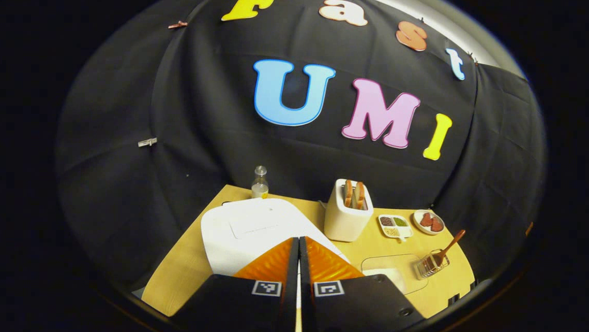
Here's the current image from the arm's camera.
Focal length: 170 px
distance from camera to point 173,127 - 617 millimeters
shallower of point 293,153 and point 280,279 - point 280,279
point 223,130 distance from viewpoint - 638 millimeters
point 433,129 depth (from camera) - 571 millimeters
point 264,125 camera range - 646 millimeters
